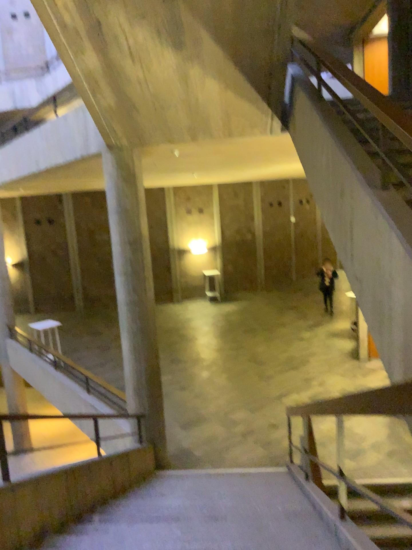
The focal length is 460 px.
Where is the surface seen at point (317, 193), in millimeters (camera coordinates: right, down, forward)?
(1064, -714, 4320)

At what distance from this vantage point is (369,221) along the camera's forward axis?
8.35 feet

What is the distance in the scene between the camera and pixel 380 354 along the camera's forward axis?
8.21 ft

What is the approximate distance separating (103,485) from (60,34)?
4170 mm

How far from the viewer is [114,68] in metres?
4.64

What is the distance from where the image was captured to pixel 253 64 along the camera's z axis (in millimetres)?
4676

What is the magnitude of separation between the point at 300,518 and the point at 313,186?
2892 mm

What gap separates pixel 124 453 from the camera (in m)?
4.86

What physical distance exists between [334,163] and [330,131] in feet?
1.53

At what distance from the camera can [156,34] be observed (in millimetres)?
4238

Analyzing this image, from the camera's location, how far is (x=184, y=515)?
12.6 feet

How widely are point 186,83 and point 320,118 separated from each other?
1.70 metres

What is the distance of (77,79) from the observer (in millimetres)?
4801

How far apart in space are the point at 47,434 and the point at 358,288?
2407 millimetres

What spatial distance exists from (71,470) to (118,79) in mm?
3748

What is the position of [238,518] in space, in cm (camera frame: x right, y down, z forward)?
(27, 203, 374)

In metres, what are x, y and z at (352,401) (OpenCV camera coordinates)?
(0.64, 0.58, 1.99)

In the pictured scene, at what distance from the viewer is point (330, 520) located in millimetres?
3252
